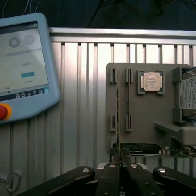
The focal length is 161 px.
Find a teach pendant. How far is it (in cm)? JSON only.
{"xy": [11, 69], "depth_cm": 35.2}
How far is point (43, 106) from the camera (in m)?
0.35
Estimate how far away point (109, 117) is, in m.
0.38
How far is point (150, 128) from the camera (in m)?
0.38
